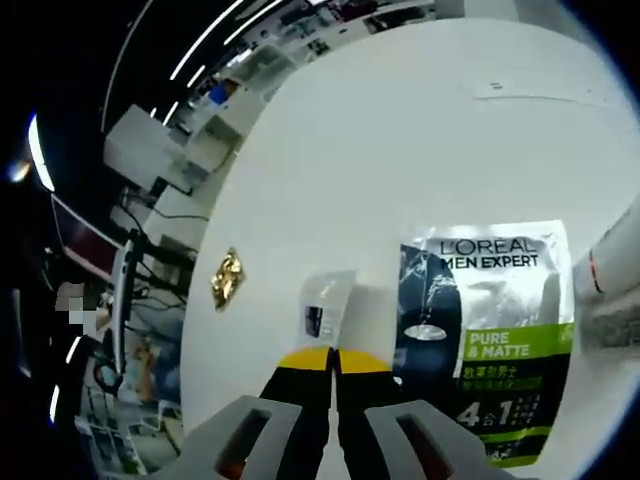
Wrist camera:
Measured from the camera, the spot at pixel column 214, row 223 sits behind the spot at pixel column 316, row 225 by 14.1cm.
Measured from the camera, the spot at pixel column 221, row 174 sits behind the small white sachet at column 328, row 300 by 242.5cm.
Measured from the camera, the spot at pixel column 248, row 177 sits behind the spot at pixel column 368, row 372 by 23.5cm.
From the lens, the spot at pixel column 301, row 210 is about 20.9cm away.
